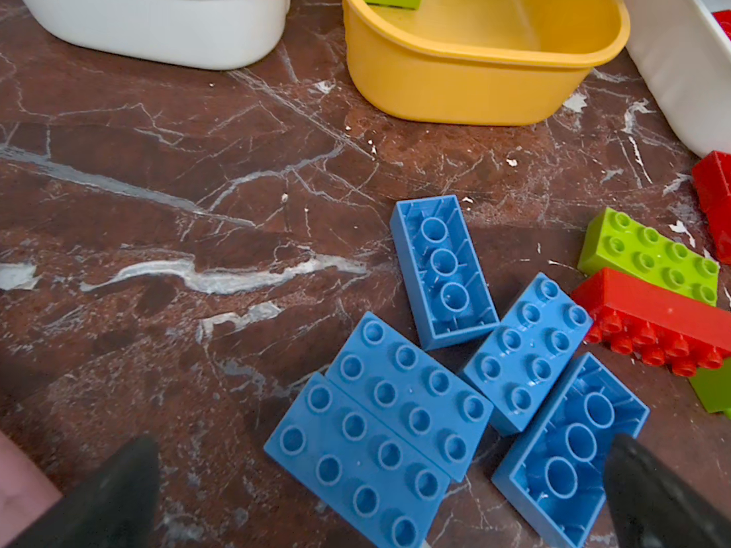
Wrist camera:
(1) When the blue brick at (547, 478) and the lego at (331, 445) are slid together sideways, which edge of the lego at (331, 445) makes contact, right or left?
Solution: Right.
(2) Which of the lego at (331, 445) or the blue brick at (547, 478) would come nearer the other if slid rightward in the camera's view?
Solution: The lego.
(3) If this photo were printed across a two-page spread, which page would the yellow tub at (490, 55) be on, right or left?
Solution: Right.
